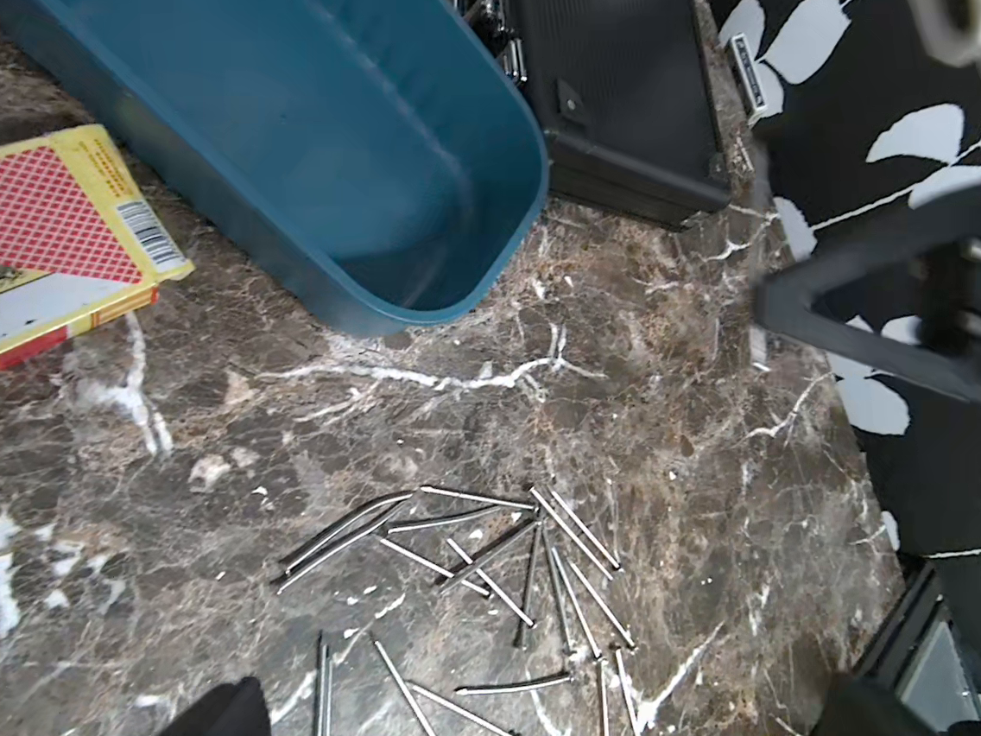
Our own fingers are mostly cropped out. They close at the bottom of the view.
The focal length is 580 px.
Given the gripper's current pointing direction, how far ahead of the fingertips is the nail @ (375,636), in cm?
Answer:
Approximately 13.4 cm.
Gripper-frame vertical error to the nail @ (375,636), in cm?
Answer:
Down: 14.0 cm.
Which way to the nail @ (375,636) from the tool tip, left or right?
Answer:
Left.
